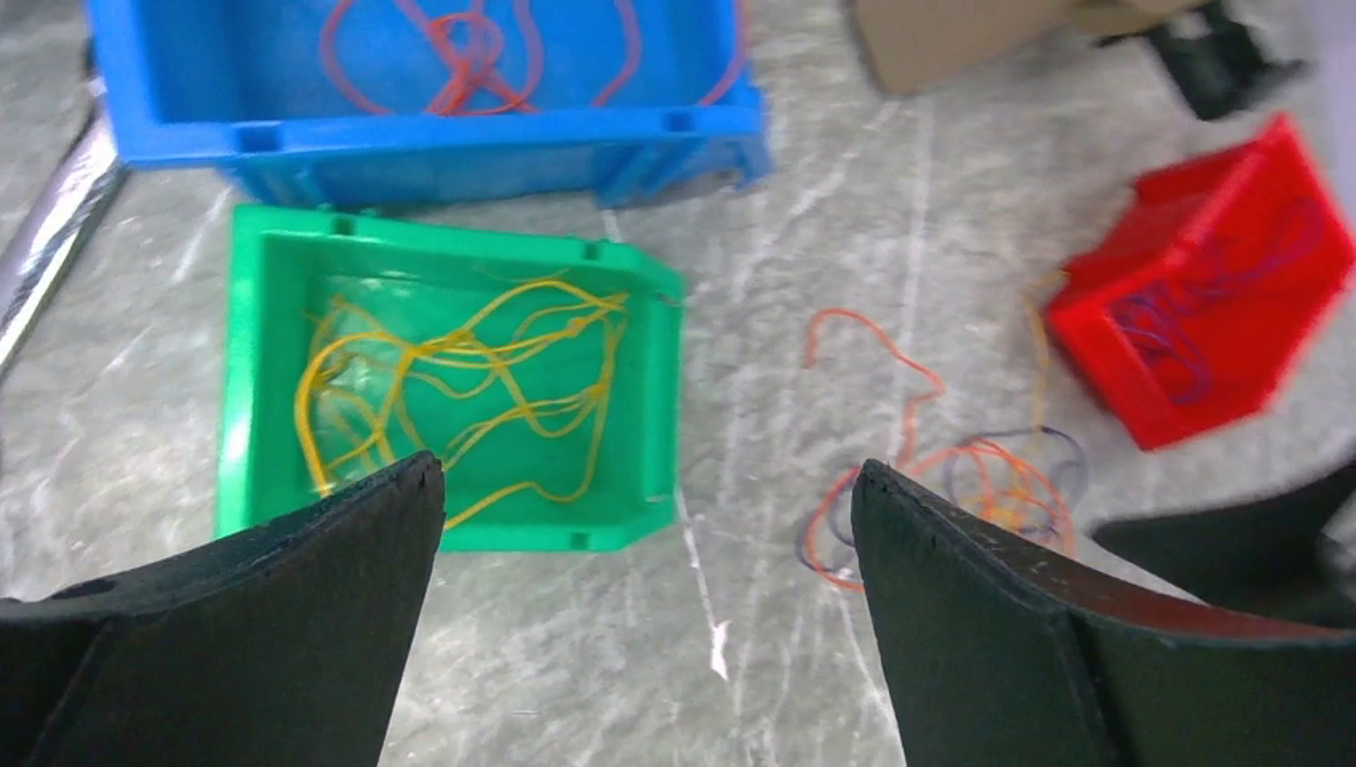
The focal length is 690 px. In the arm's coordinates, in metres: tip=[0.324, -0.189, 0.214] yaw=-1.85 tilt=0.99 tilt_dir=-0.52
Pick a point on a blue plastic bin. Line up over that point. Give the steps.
Blue plastic bin: at (227, 104)
Where the gripper would land: (523, 445)
Offset right in the picture ~ -0.124 m
Offset up in the picture ~ 0.136 m
Picture right, in the arm's axes = (cos(yaw), sin(yaw)) = (cos(-1.85), sin(-1.85)) = (-0.276, -0.961)
Picture up, in the arm's axes = (-sin(yaw), cos(yaw)) = (0.961, -0.276)
Move = offset right * picture right + offset up * picture up = -0.124 * (-0.276, -0.961) + 0.136 * (0.961, -0.276) = (0.165, 0.082) m
Target = tip + move = (0.324, -0.189) + (0.165, 0.082) = (0.489, -0.107) m
Length of the move = sqrt(0.165**2 + 0.082**2) = 0.184 m
Lined up already (within 0.02 m)? 0.184 >= 0.02, so no
